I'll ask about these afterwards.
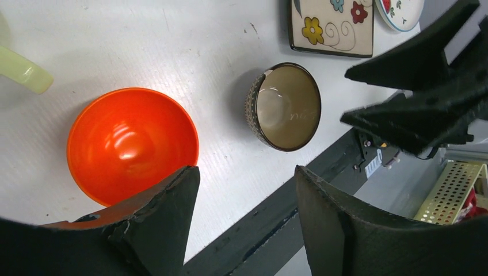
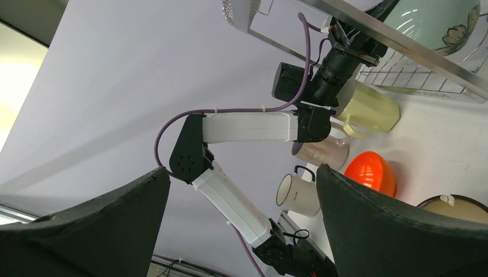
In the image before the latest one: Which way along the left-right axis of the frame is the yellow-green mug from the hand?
Left.
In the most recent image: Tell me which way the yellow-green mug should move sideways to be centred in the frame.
Left.
